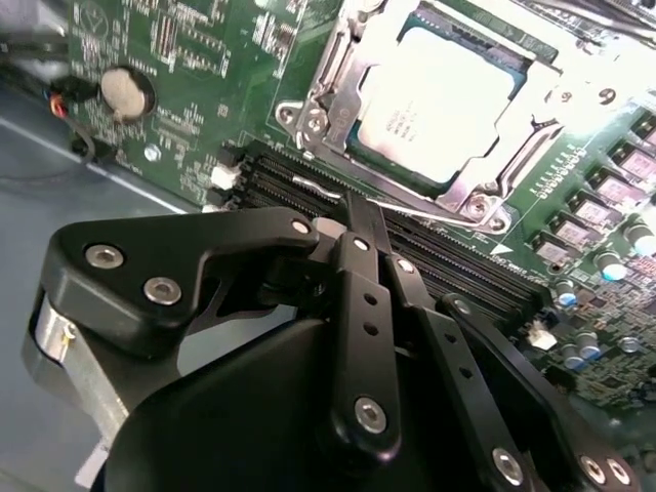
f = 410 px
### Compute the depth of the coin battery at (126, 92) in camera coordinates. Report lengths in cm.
Around 16.6 cm

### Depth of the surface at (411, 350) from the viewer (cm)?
Around 9.8 cm

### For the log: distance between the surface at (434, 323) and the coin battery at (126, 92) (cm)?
Around 15.2 cm

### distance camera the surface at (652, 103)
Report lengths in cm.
Around 12.8 cm

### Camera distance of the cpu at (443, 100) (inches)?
Around 5.3 in

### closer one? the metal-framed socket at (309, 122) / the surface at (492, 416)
The surface at (492, 416)

